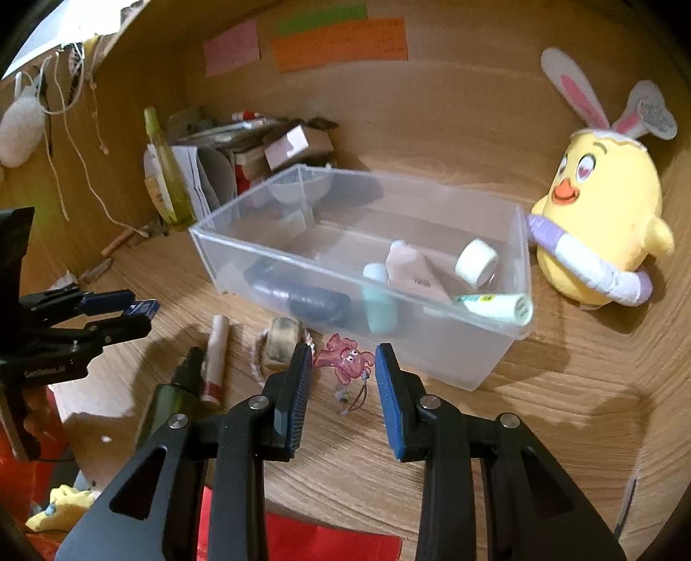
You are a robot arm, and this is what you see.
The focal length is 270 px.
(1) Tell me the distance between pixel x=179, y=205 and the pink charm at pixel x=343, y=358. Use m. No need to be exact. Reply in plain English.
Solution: I get 0.39 metres.
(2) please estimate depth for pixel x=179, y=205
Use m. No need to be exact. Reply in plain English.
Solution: About 0.37 metres from the camera.
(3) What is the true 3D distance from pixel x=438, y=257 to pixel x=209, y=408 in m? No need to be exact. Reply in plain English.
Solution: Roughly 0.26 metres in a straight line.
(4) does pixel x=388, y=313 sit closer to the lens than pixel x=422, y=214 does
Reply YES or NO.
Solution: YES
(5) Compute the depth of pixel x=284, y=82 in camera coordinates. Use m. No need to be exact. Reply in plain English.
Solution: Approximately 0.32 metres.
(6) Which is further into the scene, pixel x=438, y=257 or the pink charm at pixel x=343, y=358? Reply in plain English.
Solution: Pixel x=438, y=257 is farther.
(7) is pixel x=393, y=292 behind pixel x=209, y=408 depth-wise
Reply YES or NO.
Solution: NO
